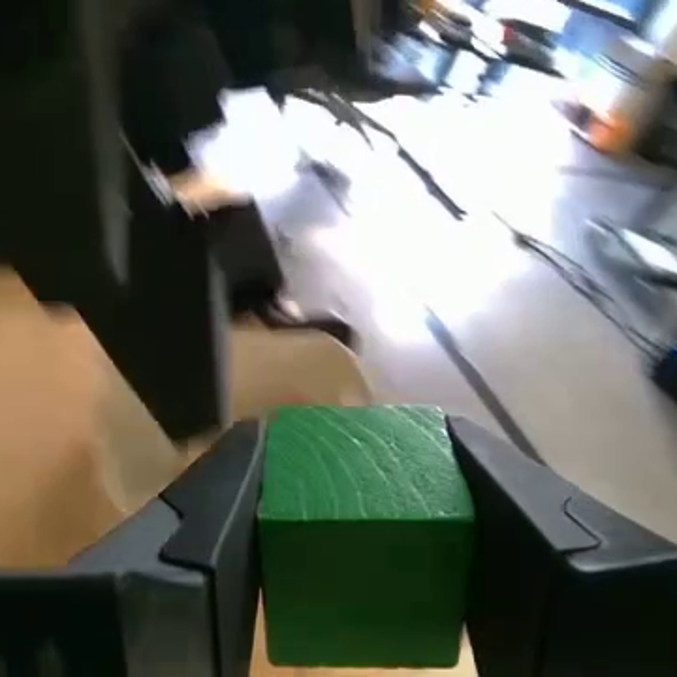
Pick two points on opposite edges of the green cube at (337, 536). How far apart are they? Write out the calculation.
Actual size: about 2.9 cm
Edges: (258, 536), (474, 536)
Size in pixels = 474 - 258 = 216 px
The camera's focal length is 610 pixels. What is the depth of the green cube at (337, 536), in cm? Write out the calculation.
Depth = focal length * actual size / size in pixels = 610 * 2.9 / 216 = 8.2 cm
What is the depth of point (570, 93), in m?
4.62
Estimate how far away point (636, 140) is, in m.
4.44
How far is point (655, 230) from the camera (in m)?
3.58
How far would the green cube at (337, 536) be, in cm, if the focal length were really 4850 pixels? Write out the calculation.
Depth = focal length * actual size / size in pixels = 4850 * 2.9 / 216 = 65.1 cm
